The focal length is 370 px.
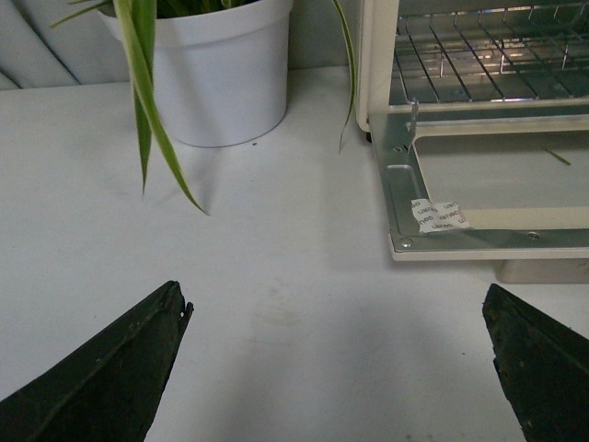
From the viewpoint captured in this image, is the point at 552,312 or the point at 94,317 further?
the point at 94,317

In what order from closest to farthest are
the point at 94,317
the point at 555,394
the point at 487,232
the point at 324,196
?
the point at 555,394 → the point at 487,232 → the point at 94,317 → the point at 324,196

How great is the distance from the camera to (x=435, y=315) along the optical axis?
22.4 cm

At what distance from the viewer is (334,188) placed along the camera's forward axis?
12.68 inches

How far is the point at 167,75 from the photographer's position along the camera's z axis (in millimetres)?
313

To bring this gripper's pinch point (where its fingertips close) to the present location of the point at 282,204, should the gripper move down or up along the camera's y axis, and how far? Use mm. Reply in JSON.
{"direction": "up", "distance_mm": 40}

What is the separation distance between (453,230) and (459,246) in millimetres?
13

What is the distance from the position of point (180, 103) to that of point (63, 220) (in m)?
0.148

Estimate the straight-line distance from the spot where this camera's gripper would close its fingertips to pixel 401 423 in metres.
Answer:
0.120

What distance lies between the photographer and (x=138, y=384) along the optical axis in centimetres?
7.8

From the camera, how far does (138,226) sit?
309mm

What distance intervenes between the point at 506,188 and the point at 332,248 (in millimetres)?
156

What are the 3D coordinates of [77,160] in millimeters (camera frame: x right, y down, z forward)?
(-236, -72, 397)

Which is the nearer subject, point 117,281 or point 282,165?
point 117,281

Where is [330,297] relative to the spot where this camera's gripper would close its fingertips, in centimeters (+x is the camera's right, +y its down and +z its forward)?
(1.5, 2.5, 13.8)

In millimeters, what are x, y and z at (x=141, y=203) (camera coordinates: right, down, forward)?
(-139, -21, 332)

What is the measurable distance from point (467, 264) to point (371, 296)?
72 mm

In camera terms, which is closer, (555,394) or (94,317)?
(555,394)

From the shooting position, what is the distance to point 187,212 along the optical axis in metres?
0.316

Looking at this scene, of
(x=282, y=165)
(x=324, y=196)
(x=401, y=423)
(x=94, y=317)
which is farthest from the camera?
(x=282, y=165)

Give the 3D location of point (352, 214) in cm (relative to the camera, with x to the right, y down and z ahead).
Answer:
(4.7, -1.0, 29.6)

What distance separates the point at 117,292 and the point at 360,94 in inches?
9.64

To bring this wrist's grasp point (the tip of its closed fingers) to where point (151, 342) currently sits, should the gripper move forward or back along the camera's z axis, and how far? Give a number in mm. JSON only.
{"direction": "back", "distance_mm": 20}

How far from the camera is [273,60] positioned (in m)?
0.342

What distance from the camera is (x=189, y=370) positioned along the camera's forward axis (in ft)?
0.696

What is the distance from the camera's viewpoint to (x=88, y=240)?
303 millimetres

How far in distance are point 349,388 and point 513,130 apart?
24.1cm
